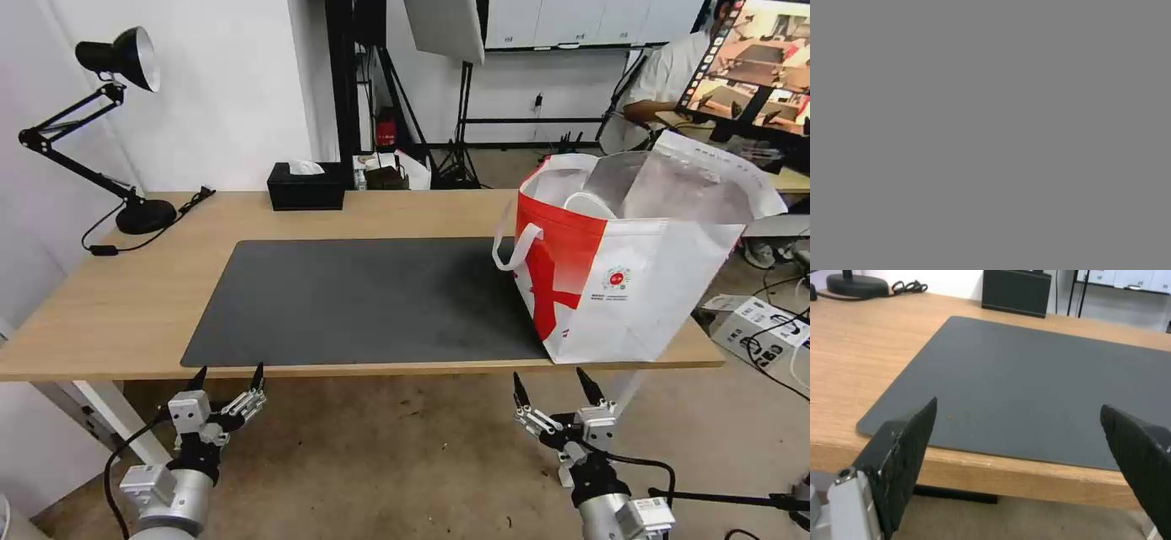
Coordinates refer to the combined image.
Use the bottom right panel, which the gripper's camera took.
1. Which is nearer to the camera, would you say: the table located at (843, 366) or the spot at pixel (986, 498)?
the table located at (843, 366)
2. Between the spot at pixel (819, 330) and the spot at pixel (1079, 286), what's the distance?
2970 millimetres
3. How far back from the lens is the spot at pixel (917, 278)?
Close to 764 millimetres.
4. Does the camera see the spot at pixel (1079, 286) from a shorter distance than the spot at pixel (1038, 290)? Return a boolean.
false
